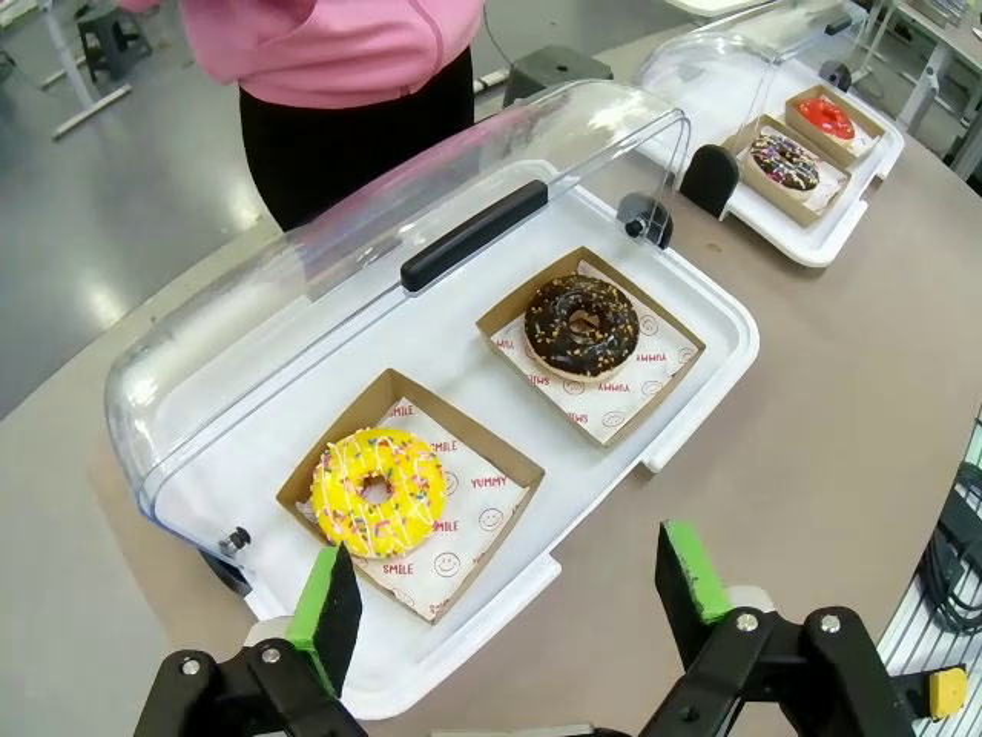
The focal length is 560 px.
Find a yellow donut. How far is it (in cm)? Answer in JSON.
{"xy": [387, 528], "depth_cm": 35.1}
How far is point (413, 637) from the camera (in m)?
0.34
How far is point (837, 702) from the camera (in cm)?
7.0
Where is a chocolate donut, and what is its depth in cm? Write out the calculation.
Position in the image: (580, 321)
Edges: (525, 327), (637, 327)
Size in pixels = 637 - 525 = 112 px
Physical size ≈ 8.9 cm
Distance from the camera = focal length × physical size / size in pixels = 560 × 8.9 / 112 = 44.5 cm
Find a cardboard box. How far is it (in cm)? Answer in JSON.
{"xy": [370, 407], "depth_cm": 41.0}
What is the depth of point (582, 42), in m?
2.27
